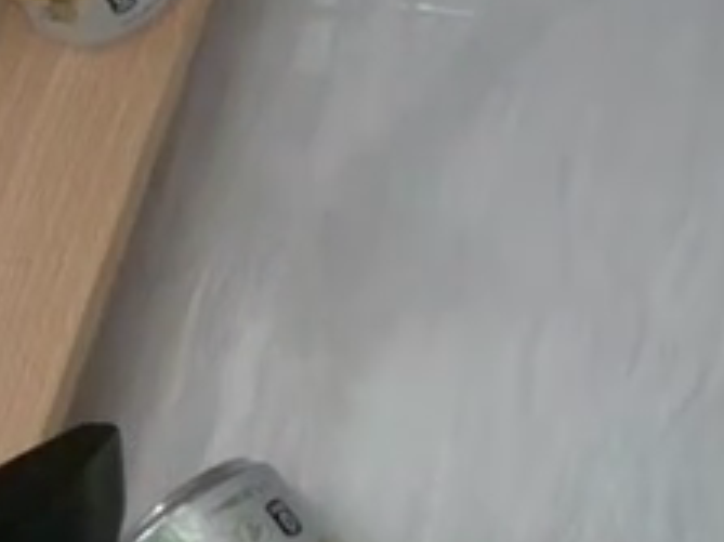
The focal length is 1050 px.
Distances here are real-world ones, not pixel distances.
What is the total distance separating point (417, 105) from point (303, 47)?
0.159ft

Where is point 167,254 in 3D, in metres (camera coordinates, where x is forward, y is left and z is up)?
(0.365, 0.068, 0.006)

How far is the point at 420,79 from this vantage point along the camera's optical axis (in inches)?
14.85

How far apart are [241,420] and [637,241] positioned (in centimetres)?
14.3

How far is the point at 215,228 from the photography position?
0.366 metres

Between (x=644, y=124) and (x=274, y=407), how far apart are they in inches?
6.25

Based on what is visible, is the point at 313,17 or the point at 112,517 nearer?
the point at 112,517

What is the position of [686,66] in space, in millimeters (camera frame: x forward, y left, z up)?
(369, -113, 72)

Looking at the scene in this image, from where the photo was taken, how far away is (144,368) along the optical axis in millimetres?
352

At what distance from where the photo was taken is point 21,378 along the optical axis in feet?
1.010

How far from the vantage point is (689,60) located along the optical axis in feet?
1.213

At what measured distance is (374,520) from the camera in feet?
1.079

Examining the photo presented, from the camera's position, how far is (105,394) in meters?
0.350

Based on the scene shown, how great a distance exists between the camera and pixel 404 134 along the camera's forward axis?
371 millimetres

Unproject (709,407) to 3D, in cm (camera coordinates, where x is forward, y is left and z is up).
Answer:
(33.0, -10.9, -4.3)

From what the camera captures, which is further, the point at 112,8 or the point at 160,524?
the point at 112,8

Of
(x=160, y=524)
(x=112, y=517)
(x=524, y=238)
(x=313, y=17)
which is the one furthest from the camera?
(x=313, y=17)

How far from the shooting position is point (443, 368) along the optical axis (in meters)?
0.343

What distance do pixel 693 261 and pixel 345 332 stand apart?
0.383ft

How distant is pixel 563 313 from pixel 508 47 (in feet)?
0.330

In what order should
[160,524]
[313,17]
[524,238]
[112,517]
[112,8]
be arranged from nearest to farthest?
1. [112,517]
2. [160,524]
3. [112,8]
4. [524,238]
5. [313,17]

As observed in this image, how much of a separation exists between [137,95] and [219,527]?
0.140 meters

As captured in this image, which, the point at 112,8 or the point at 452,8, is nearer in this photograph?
the point at 112,8
